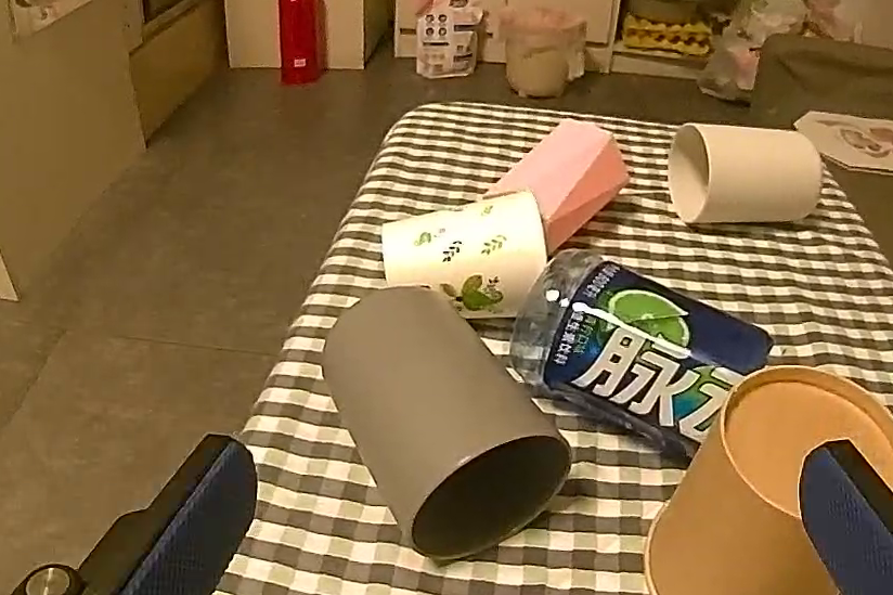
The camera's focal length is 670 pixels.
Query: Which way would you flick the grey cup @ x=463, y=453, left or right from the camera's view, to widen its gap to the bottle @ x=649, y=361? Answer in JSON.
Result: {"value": "left"}
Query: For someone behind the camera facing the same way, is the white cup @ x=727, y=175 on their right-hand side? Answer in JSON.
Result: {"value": "yes"}
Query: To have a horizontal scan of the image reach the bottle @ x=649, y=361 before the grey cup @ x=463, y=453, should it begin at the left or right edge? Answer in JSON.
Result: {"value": "right"}
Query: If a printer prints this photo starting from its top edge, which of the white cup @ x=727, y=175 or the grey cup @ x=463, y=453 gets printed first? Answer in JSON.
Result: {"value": "the white cup"}
